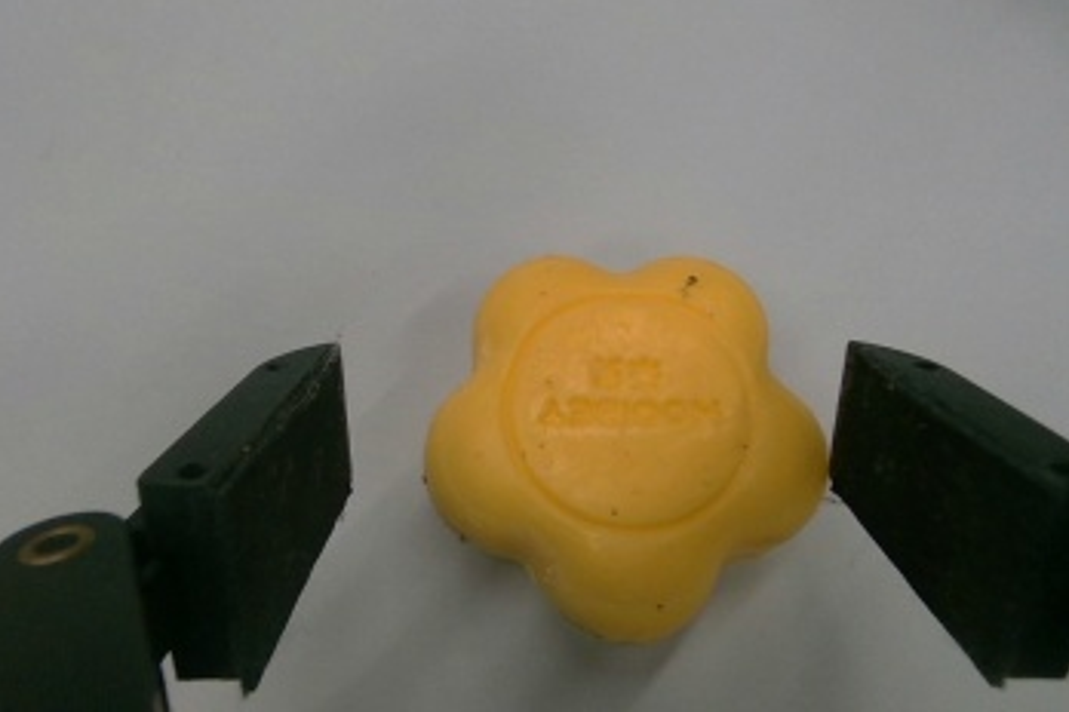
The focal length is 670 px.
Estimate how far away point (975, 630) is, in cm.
7.1
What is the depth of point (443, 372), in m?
0.142
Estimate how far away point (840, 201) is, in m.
0.156
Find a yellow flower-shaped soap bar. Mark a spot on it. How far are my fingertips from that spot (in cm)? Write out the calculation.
Where the fingertips would meet: at (579, 388), depth ≈ 11.4 cm
Yellow flower-shaped soap bar: at (628, 446), depth ≈ 10.0 cm
Ahead = object depth - fingertip depth = 10.0 - 11.4 = -1.4 cm
Right of the fingertips ≈ 0.6 cm
Down from the fingertips ≈ 0.8 cm
Total distance = sqrt(ahead^2 + right^2 + down^2) = sqrt((-1.4)^2 + 0.6^2 + 0.8^2) = 1.7 cm
